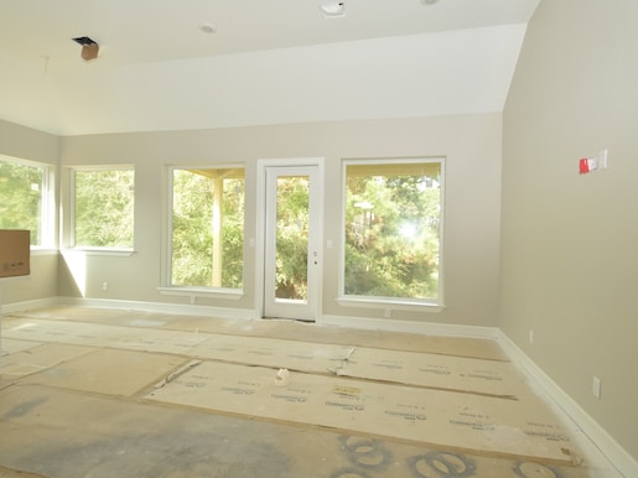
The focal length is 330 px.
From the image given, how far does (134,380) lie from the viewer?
2.72 meters

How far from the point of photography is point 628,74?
1.68m

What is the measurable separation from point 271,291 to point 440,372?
255cm

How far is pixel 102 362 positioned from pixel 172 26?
334 cm

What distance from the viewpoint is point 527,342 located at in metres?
3.00

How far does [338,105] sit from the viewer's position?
13.6 feet

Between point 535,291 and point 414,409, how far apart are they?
1524 mm

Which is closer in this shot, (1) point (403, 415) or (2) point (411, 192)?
(1) point (403, 415)

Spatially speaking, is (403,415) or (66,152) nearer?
(403,415)

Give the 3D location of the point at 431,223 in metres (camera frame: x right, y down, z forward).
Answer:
(1.47, -0.21, 4.22)

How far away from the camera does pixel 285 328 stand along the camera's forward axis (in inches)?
167

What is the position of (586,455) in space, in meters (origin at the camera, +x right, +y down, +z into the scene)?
(1.50, 1.21, 1.81)

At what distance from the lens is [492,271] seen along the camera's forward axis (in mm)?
3913

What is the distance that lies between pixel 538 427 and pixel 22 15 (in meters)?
5.59

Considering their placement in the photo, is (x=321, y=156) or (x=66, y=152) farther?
(x=66, y=152)

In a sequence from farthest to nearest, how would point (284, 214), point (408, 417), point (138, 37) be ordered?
point (284, 214) > point (138, 37) > point (408, 417)

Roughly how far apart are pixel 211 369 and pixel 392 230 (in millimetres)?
2708

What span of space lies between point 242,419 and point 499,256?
330 cm

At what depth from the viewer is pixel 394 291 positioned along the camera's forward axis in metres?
4.37

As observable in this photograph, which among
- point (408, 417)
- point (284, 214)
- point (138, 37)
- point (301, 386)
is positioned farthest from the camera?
point (284, 214)

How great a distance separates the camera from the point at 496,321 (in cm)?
392

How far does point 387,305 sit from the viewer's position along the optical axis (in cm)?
424

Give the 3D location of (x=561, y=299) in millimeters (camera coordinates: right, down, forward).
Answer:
(1794, 441, 2376)
